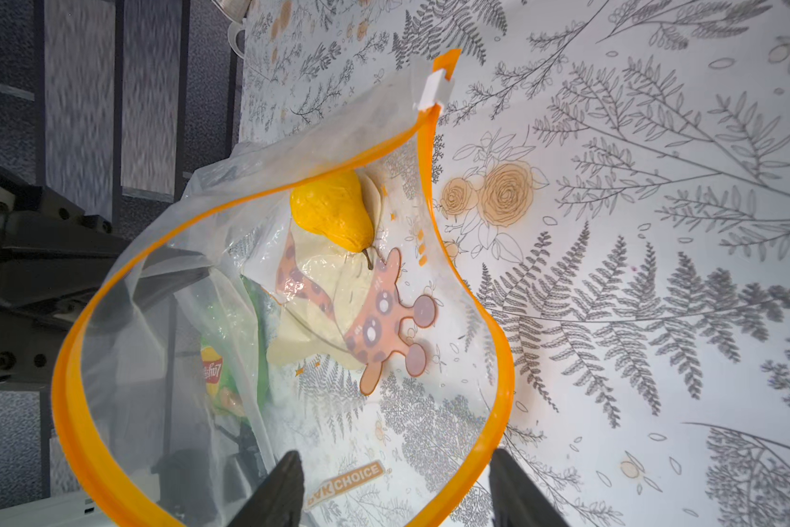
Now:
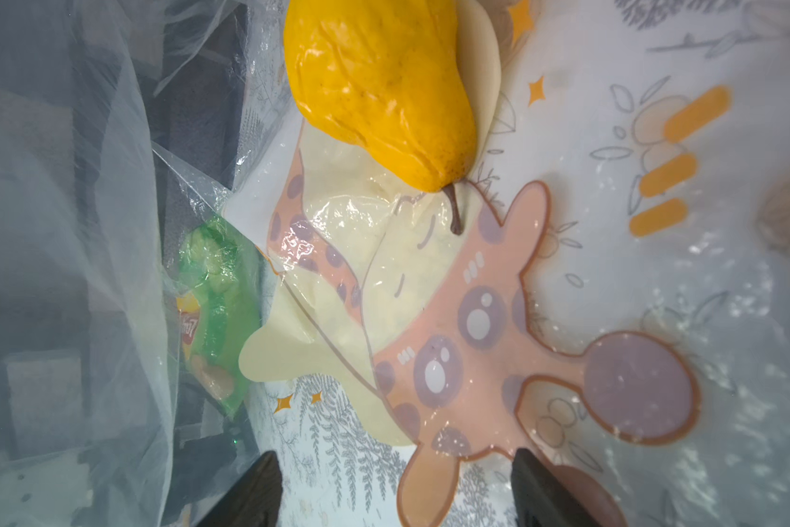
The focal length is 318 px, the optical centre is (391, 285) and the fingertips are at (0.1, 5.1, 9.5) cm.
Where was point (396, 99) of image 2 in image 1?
[337, 220]
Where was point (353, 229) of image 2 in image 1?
[325, 272]
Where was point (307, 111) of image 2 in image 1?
[299, 223]
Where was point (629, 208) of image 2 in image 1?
[417, 257]
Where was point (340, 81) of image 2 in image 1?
[314, 214]
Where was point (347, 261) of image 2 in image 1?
[323, 289]
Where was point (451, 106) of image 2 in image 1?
[360, 221]
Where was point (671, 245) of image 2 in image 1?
[426, 267]
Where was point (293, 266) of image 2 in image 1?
[292, 297]
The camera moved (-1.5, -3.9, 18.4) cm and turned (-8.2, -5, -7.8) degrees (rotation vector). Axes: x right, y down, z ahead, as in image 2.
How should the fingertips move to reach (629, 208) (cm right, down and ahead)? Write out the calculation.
Same point in image 1: (417, 257)
Lens distortion: small
Corrected for the turn = (417, 257) rotated by (8.2, 5, 7.8) degrees = (453, 216)
Disparity in x = 453 - 629 = -176 px
Pixels from centre = 453 - 391 = 62 px
Depth = (focal length * move right - pixels from centre * move ahead) / disparity = (318 * (-1.5) - 62 * 18.4) / (-176) = (-477 - 1140.8) / (-176) = -1617.8 / (-176) = 9.2 cm
Right of the camera = (x - centre x) * depth / focal length = (629 - 391) * 9.2 / 318 = 6.9 cm
Down from the camera = (y - centre y) * depth / focal length = (208 - 285) * 9.2 / 318 = -2.2 cm
Offset = (right, down, depth) - fingertips = (6.9, -2.2, 9.2) - (0.1, 5.1, 9.5) = (6.8, -7.3, -0.3) cm
Between the fingers? no
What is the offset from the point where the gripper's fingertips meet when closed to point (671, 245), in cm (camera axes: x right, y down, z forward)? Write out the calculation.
Same point in image 1: (426, 267)
Lens distortion: small
Corrected for the turn = (426, 267) rotated by (8.2, 5, 7.8) degrees = (461, 227)
Disparity in x = 461 - 671 = -210 px
Pixels from centre = 461 - 391 = 70 px
Depth = (focal length * move right - pixels from centre * move ahead) / disparity = (318 * (-1.5) - 70 * 18.4) / (-210) = (-477 - 1288) / (-210) = -1765 / (-210) = 8.4 cm
Right of the camera = (x - centre x) * depth / focal length = (671 - 391) * 8.4 / 318 = 7.4 cm
Down from the camera = (y - centre y) * depth / focal length = (245 - 285) * 8.4 / 318 = -1.1 cm
Offset = (right, down, depth) - fingertips = (7.4, -1.1, 8.4) - (0.1, 5.1, 9.5) = (7.3, -6.2, -1.1) cm
Between the fingers? no
